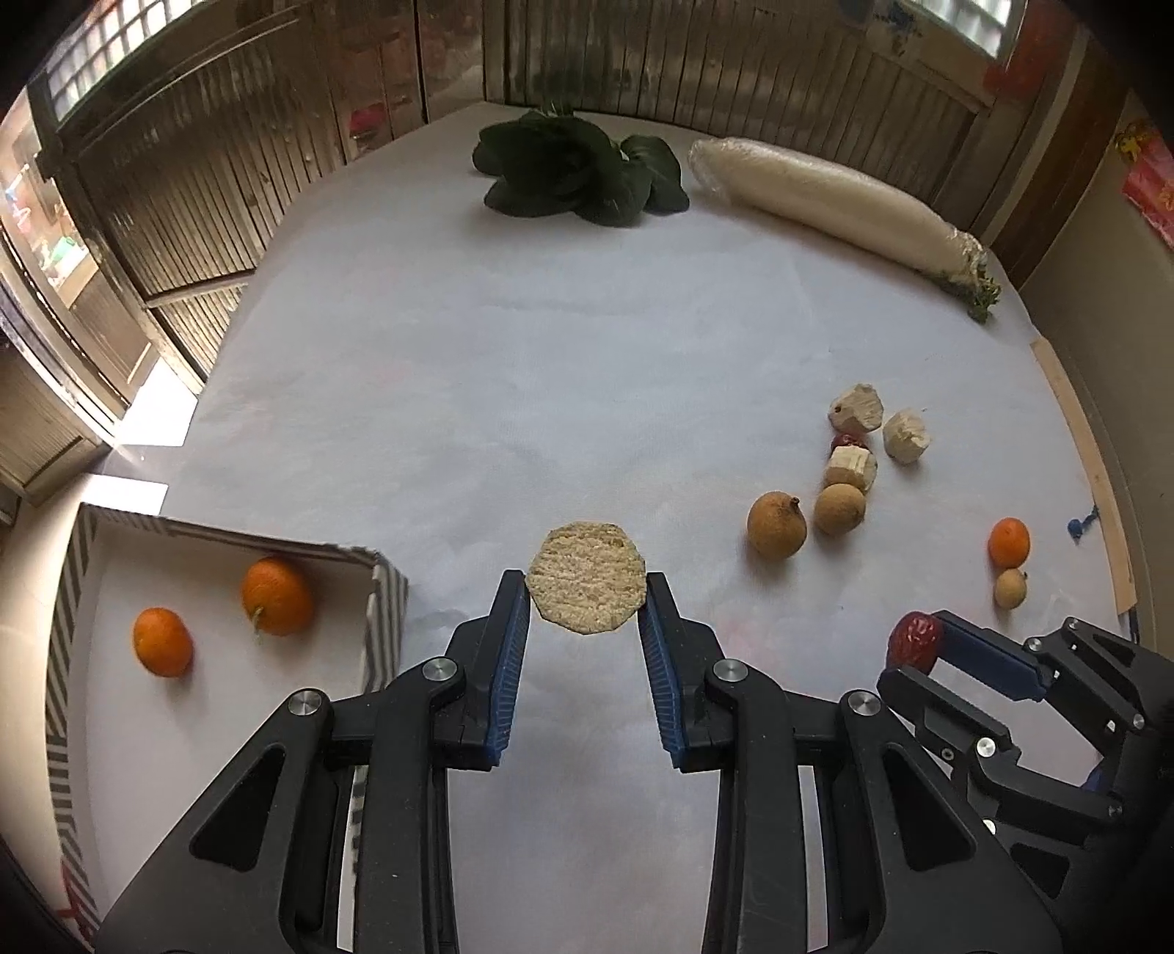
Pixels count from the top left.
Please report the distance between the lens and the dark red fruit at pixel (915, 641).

around 11.7 cm

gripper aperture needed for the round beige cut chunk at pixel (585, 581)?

around 3.0 cm

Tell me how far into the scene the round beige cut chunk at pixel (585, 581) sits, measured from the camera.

around 11.3 cm

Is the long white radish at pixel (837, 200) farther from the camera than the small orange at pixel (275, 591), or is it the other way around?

the long white radish

